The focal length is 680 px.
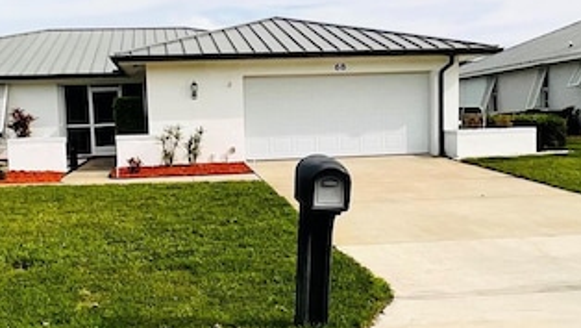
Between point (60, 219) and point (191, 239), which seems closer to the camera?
point (191, 239)

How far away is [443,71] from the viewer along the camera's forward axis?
1767cm

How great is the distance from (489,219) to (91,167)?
37.0ft

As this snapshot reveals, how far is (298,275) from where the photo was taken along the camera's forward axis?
4.84 meters

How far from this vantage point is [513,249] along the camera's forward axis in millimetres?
7829

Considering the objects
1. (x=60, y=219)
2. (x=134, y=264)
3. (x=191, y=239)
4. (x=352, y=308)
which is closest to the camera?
(x=352, y=308)

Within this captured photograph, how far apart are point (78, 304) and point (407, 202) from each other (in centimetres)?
670

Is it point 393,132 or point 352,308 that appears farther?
point 393,132

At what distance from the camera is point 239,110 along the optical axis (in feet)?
55.0

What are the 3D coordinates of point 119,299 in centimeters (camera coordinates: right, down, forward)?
(-142, 112, 546)

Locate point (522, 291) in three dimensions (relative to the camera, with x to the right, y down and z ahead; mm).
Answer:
(2033, 1131, 6107)

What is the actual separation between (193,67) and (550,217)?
960 centimetres

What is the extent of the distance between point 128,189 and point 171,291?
6.99m

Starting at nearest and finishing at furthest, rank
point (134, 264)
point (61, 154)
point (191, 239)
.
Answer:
point (134, 264)
point (191, 239)
point (61, 154)

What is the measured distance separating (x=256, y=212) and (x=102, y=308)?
184 inches

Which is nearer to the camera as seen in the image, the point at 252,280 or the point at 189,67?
the point at 252,280

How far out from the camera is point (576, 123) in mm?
24004

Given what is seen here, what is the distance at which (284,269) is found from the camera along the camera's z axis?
6501 mm

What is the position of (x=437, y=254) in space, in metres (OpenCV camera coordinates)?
(1.60, 1.00, 7.56)

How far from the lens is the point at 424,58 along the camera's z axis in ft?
57.2

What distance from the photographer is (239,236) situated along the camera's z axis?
26.5 ft

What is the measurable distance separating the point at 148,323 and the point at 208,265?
5.85ft

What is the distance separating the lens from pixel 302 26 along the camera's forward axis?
65.2 ft
